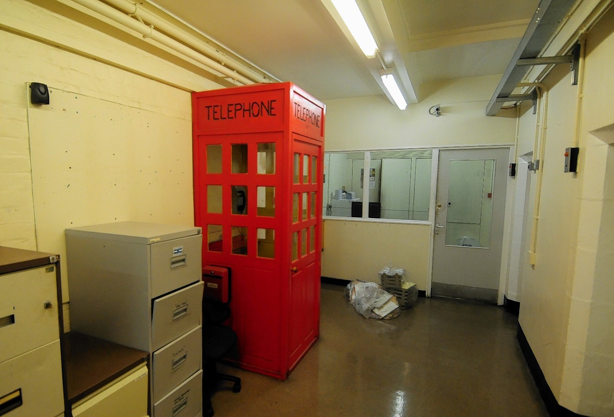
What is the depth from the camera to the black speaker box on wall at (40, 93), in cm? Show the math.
Opposite edges: (39, 82), (39, 105)
Real size across the view ≈ 12.7 cm
Apparent size = 105 - 82 = 23 px
Focal length ≈ 290 px
Depth = focal length * real size / apparent size = 290 * 12.7 / 23 = 160.1 cm
